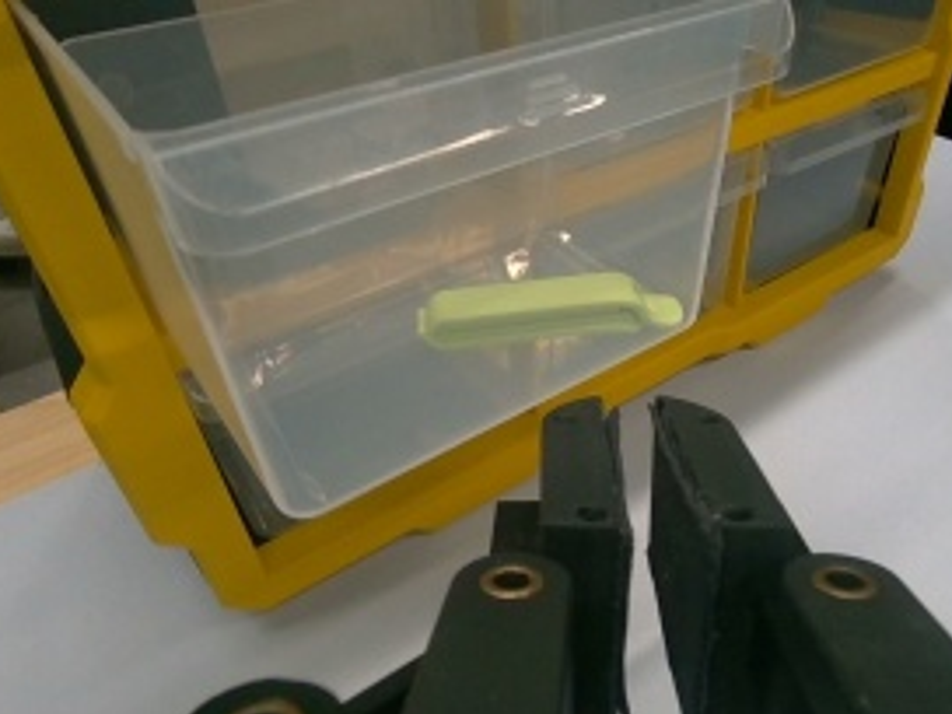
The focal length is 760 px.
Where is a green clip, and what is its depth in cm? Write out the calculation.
Pixel: (582, 306)
Opposite edges: (545, 278), (551, 333)
Size in pixels = sqrt((551 - 545)**2 + (333 - 278)**2) = 55 px
Physical size ~ 1.2 cm
Distance from the camera = focal length * physical size / size in pixels = 760 * 1.2 / 55 = 16.6 cm
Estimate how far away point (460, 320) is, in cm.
14.7
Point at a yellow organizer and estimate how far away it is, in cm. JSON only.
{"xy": [834, 124], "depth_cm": 33.6}
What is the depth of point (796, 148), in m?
0.324
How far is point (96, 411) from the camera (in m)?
0.193
